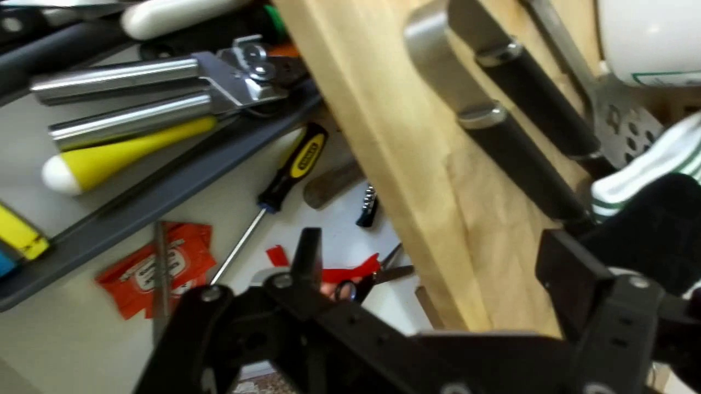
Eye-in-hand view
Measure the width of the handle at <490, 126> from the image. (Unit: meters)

0.026 meters.

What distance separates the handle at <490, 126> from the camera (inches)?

9.2 inches.

